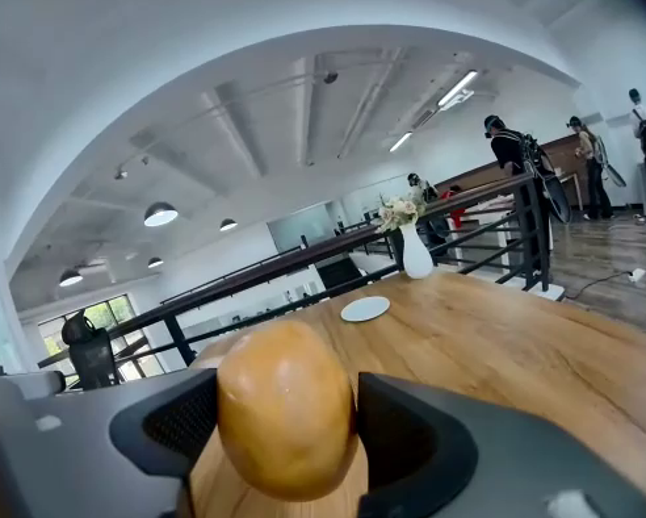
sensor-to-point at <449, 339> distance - 0.36 metres.
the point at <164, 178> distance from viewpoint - 3.57 metres.
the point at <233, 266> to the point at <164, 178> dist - 4.02 metres.
